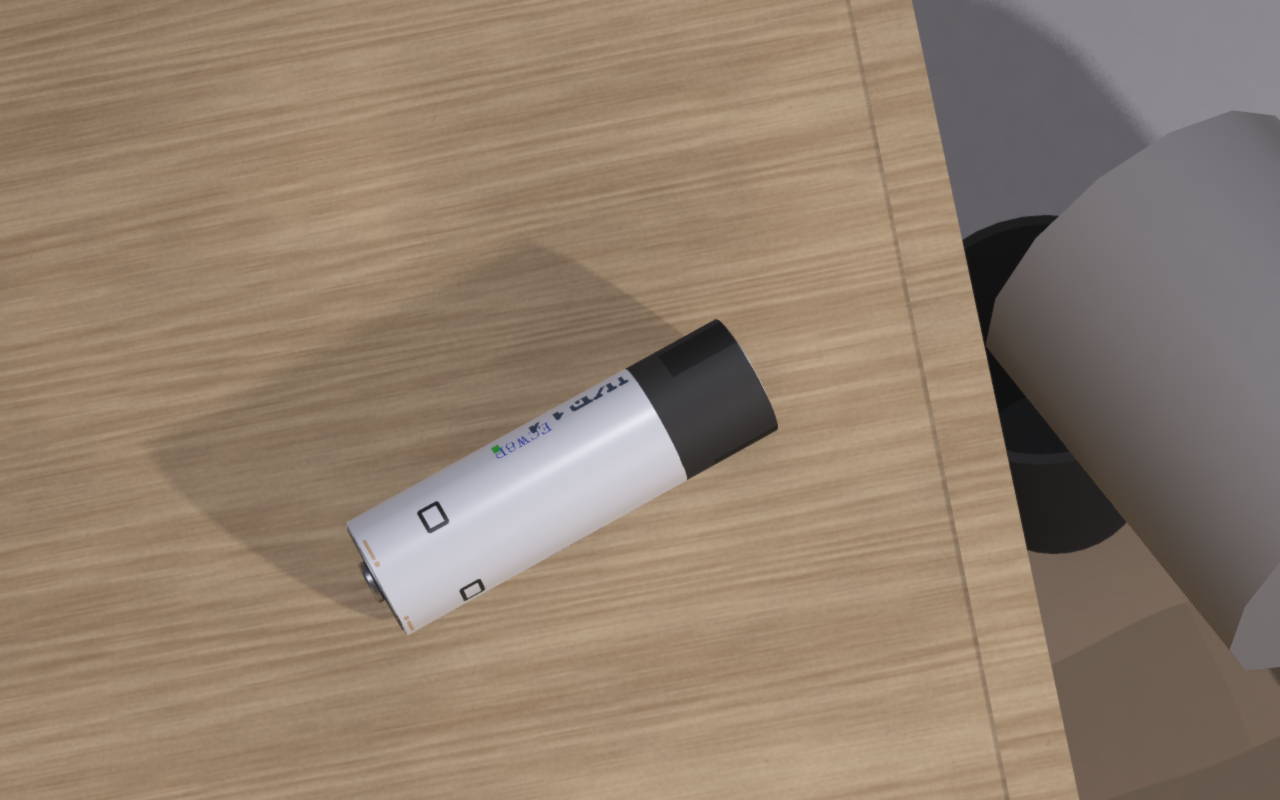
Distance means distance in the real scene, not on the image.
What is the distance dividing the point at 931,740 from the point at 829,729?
1.6 cm

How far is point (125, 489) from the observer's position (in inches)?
24.46

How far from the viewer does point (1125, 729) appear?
1.039 metres

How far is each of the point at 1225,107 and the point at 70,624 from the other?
1.954 ft

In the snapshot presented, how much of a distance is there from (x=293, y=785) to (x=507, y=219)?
108 millimetres

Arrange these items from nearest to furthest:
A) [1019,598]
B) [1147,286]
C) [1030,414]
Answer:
1. [1019,598]
2. [1147,286]
3. [1030,414]

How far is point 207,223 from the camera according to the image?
64.2cm

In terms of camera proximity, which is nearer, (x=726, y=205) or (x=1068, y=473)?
(x=726, y=205)

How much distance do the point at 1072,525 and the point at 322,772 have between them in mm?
480

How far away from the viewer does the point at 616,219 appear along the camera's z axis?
24.84 inches

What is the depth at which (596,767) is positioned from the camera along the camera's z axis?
587mm

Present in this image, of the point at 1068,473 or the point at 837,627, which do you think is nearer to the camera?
the point at 837,627

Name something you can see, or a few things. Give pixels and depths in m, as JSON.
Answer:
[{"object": "battery", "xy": [562, 476], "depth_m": 0.588}]

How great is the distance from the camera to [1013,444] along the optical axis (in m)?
1.079

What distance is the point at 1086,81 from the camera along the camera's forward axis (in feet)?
3.723

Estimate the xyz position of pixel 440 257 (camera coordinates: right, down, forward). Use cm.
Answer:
(-3.5, -2.5, 63.2)

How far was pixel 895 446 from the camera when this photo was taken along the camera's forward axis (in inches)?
23.79

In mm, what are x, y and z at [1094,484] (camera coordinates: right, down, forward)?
(125, 23, 1009)
